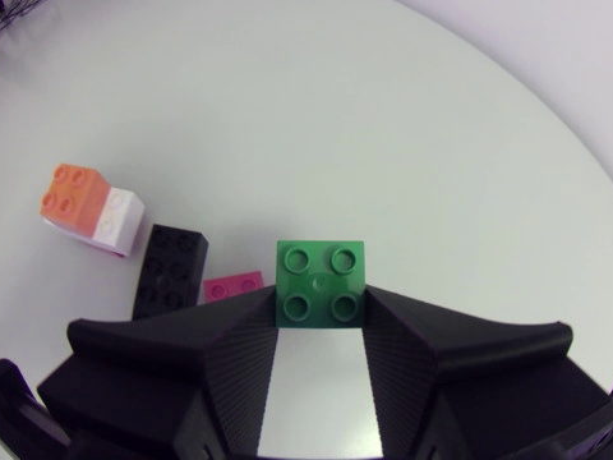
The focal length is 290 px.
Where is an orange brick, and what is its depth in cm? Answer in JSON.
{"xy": [78, 196], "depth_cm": 10.4}
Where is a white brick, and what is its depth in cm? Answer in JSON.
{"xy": [119, 219], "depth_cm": 12.3}
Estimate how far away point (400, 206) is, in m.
0.195
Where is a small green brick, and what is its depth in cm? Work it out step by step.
Pixel: (319, 281)
Edge pixels: (276, 284), (365, 284)
Span in the image = 365 − 276 = 89 px
Actual span ≈ 3.1 cm
Distance from the camera = focal length × actual span ÷ span in the image = 290 × 3.1 ÷ 89 = 10.1 cm
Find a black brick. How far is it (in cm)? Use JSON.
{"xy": [173, 267], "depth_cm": 13.6}
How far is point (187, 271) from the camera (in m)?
0.137
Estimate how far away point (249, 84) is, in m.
0.219
